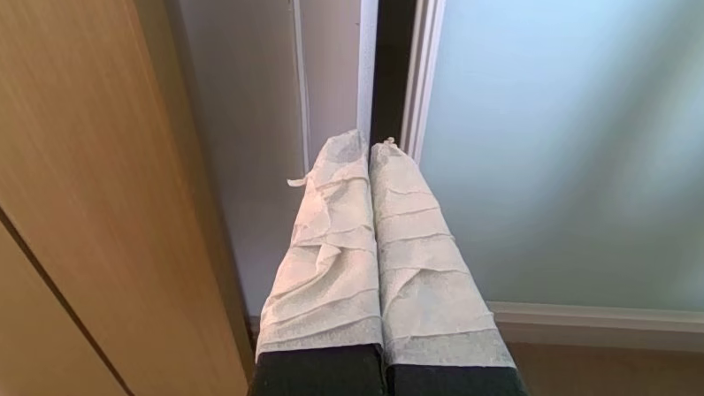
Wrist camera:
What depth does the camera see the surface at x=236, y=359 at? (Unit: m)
About 0.548m
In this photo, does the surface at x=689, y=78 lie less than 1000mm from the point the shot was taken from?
Yes
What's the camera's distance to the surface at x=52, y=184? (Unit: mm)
About 337mm
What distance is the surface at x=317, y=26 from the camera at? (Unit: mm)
About 400mm
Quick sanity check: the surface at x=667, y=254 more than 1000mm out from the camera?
No
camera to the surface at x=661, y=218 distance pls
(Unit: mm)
About 663mm
